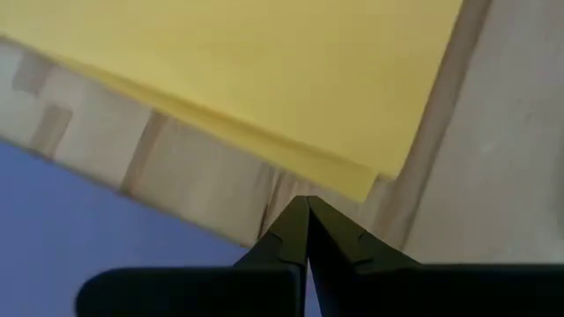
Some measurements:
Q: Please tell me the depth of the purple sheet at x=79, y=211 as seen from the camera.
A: 15.3 cm
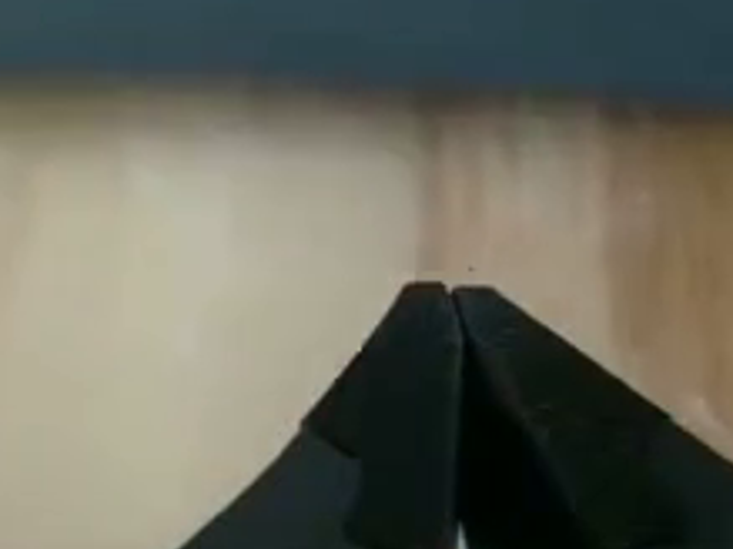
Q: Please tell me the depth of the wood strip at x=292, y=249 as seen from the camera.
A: 16.3 cm
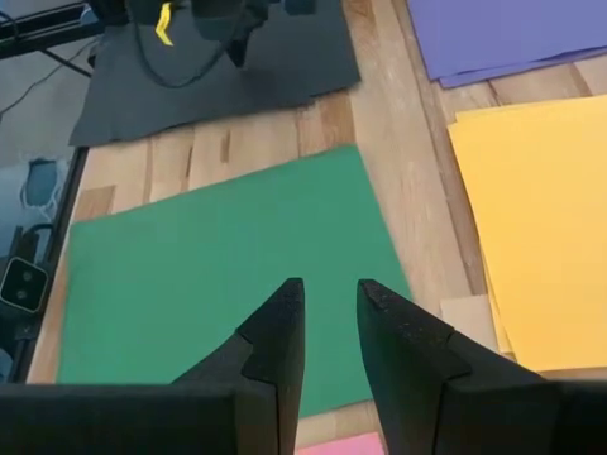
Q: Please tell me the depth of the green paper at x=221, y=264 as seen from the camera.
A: 37.6 cm
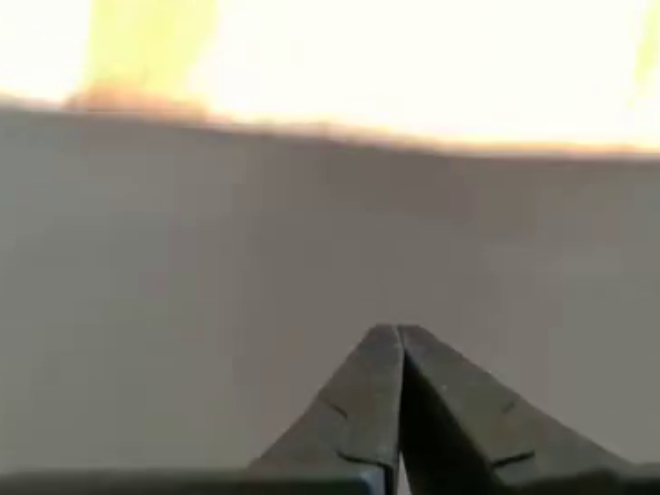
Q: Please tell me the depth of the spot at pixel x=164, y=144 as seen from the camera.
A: 13.9 cm
